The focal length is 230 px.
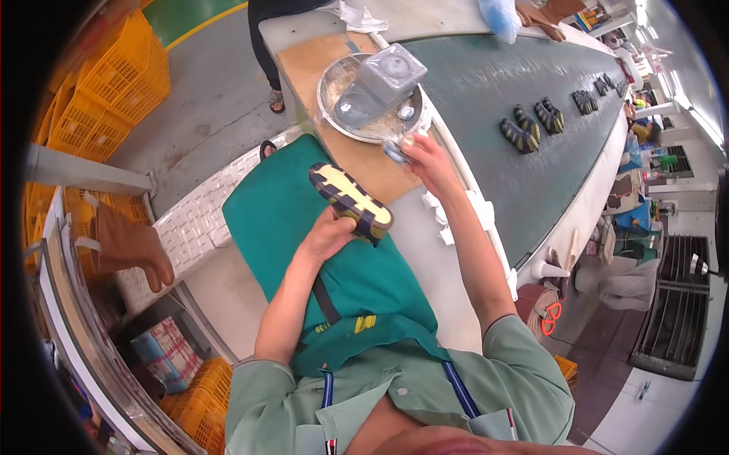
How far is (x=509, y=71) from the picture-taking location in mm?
687

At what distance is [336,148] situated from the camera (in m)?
0.465

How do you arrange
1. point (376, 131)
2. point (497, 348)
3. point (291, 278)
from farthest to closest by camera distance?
point (376, 131)
point (291, 278)
point (497, 348)

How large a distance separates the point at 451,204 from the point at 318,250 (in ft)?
0.796

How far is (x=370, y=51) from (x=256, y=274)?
0.646 meters

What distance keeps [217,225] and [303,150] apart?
0.543 m

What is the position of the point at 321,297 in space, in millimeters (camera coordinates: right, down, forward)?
(-108, 134, 405)

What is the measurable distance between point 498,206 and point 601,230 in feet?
5.441

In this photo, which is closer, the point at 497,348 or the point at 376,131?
the point at 497,348

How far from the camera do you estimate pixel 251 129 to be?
42.51 inches

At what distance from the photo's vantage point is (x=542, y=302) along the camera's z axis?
55.4cm

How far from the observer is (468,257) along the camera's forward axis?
0.387m

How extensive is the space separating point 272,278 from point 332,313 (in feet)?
0.729

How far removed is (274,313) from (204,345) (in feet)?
3.741

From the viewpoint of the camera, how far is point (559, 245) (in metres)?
0.720

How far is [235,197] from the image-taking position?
1.744 feet

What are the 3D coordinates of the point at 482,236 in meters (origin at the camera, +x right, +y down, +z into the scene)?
(0.180, 0.022, 0.383)

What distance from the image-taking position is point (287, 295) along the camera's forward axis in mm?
361

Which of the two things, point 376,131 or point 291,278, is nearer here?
point 291,278

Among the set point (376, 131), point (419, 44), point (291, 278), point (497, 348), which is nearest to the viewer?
point (497, 348)

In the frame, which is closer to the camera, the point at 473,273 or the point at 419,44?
the point at 473,273

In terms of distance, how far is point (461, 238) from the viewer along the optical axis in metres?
0.399

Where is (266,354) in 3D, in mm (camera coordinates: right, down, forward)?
(-191, 219, 313)
